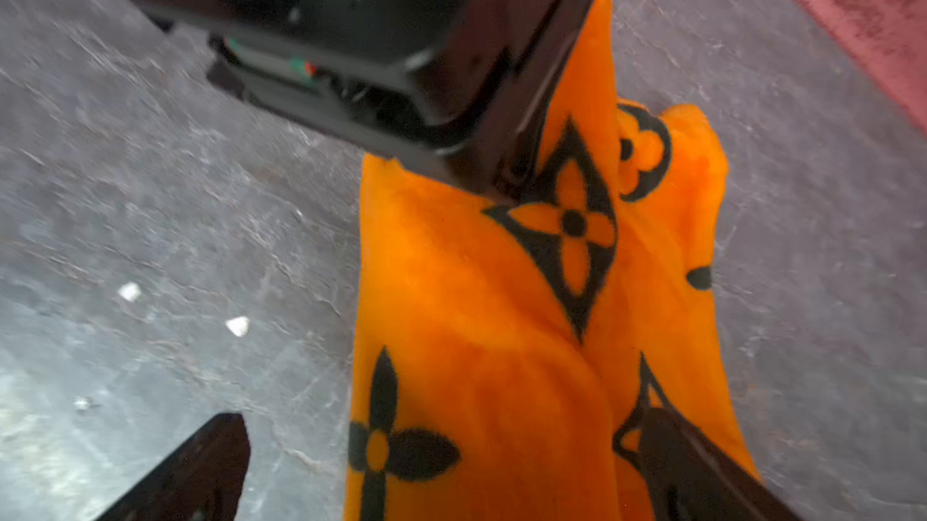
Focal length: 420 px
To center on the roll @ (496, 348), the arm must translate right.
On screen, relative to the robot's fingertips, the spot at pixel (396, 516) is lower.
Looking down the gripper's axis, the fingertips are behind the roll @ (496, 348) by 3.8 cm.
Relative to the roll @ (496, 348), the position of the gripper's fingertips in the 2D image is lower.
